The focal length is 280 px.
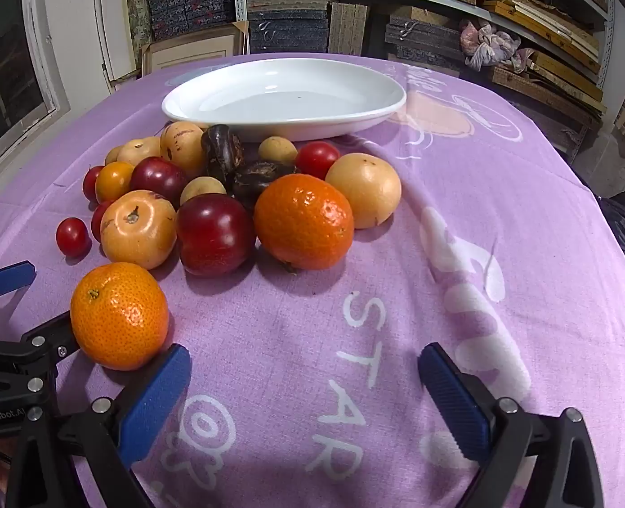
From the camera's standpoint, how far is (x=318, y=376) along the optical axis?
0.108 metres

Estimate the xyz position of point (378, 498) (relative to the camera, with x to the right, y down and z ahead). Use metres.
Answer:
(0.027, 0.095, 0.074)

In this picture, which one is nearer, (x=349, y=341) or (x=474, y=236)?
(x=349, y=341)

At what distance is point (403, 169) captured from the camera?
0.184 m

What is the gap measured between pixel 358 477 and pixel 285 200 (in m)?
0.117

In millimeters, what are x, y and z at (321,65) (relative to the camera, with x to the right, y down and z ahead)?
(14, -271, 328)

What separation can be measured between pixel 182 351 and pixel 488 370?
135 millimetres

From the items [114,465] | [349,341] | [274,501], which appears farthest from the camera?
[349,341]

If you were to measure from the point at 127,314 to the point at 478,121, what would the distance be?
44.2 cm

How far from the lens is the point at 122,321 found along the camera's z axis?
0.084 m

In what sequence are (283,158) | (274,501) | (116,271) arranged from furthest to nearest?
(283,158), (116,271), (274,501)

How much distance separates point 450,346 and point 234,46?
4.810 ft

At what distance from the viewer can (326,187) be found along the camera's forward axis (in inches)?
4.68

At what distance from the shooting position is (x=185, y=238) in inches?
4.48

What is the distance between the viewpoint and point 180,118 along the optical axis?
0.617 ft

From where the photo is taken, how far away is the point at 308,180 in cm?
11.9

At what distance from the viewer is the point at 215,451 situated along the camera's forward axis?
0.279 ft

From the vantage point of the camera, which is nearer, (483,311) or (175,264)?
(483,311)

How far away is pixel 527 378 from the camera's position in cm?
8.8

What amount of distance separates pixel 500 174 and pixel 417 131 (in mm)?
97

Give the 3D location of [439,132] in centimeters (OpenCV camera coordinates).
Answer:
(14.2, -13.7, 26.4)

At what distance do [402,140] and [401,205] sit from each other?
4.11 inches

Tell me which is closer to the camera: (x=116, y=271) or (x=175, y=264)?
(x=116, y=271)
